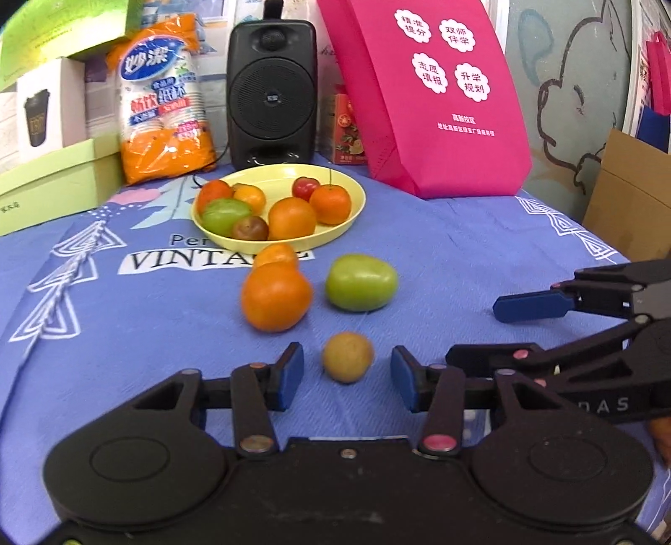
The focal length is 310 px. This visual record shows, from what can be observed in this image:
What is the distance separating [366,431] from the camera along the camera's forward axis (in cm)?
13.2

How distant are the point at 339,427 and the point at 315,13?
1.956ft

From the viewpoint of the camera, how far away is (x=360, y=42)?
1.077 ft

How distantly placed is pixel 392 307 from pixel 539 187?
87.5 centimetres

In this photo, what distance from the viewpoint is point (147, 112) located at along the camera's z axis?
1.102 feet

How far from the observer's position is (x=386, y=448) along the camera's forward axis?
0.058 metres

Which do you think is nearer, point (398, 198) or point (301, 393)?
point (301, 393)

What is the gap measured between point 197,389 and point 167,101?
0.444 m

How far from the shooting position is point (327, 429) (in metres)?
0.131

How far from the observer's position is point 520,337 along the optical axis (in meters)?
0.185

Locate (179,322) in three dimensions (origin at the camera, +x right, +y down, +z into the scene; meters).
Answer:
(-0.109, 0.030, 0.181)

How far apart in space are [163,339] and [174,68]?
411 mm

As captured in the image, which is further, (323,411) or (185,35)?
(185,35)

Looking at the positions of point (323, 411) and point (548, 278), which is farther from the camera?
point (548, 278)

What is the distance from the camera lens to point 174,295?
0.200 meters

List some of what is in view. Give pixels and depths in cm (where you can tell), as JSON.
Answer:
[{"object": "yellow plate", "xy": [352, 185]}, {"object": "small brown fruit", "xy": [348, 356], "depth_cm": 14.8}, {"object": "tabletop", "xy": [461, 260], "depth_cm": 26.9}]

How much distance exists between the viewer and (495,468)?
47 mm

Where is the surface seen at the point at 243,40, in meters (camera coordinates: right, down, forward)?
(-0.137, -0.314, 0.310)
